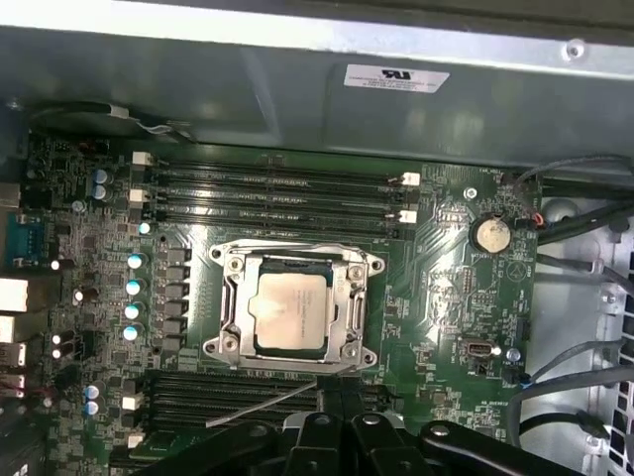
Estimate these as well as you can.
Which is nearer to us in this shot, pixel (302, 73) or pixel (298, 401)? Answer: pixel (302, 73)
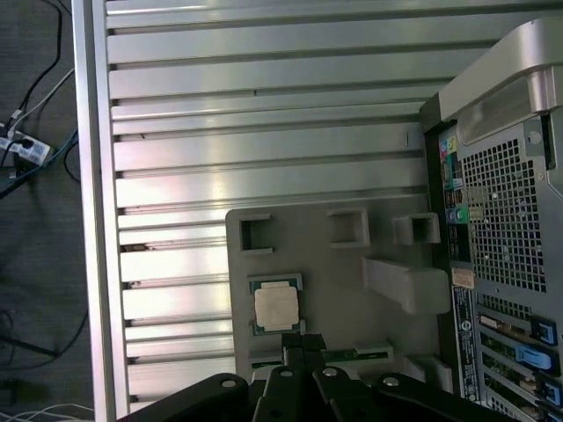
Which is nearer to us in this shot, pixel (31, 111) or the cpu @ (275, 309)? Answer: the cpu @ (275, 309)
